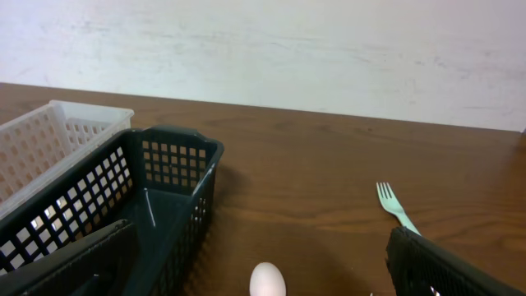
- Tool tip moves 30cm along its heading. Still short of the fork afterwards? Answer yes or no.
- No
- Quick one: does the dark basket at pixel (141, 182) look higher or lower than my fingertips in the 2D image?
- Higher
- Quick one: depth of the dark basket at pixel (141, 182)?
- 34.9cm
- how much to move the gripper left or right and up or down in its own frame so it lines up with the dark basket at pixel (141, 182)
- Left: 15.7cm; down: 11.6cm
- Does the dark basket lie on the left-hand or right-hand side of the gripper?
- Left
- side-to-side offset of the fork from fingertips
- Right: 17.7cm
